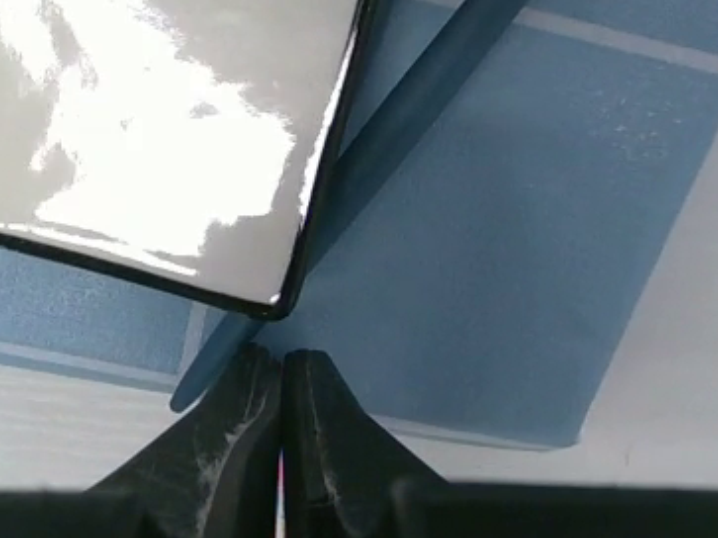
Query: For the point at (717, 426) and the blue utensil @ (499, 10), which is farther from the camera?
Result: point at (717, 426)
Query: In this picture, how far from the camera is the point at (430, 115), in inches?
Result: 5.3
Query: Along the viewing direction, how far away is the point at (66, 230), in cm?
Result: 13.1
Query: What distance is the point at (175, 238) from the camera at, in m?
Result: 0.130
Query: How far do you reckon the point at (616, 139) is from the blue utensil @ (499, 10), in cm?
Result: 3.3
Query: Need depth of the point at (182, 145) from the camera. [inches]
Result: 5.0
